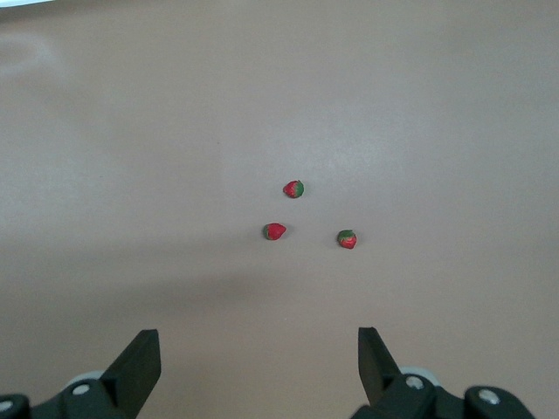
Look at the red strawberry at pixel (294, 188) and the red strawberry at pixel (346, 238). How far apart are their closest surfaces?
0.102 meters
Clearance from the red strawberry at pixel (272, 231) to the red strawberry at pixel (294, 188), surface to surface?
0.054 meters
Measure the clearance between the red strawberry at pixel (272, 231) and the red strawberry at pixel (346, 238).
0.098 meters
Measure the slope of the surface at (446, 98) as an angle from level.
0°
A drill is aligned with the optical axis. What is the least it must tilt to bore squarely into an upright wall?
86°
